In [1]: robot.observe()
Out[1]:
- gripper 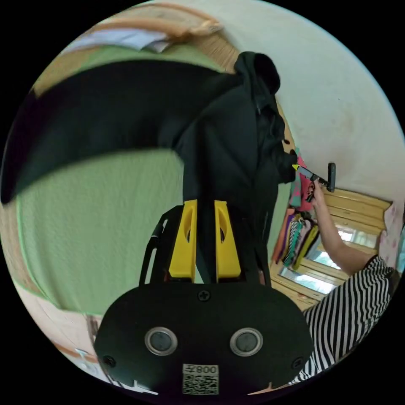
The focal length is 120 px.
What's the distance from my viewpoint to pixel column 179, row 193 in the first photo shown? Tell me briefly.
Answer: Looks like 24.9 cm.
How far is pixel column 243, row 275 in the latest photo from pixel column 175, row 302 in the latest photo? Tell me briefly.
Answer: Around 4.1 cm.
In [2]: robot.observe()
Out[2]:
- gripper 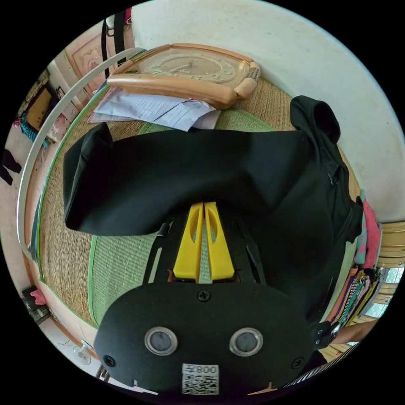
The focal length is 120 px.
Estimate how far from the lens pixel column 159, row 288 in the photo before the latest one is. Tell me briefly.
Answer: About 4.8 cm.
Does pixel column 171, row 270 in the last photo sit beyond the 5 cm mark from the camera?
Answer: Yes
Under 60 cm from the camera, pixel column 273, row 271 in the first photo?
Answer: No
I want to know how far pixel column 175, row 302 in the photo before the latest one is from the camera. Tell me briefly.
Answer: 4.3 cm, roughly.
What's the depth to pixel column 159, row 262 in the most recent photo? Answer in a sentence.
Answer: I'd estimate 6.6 cm.
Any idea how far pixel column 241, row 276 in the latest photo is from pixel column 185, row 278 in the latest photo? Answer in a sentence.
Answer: It comes to 3.3 cm.
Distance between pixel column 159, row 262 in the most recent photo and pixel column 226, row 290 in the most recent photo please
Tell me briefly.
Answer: About 4.3 cm.
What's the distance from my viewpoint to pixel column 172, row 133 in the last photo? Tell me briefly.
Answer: Estimated at 13.4 cm.
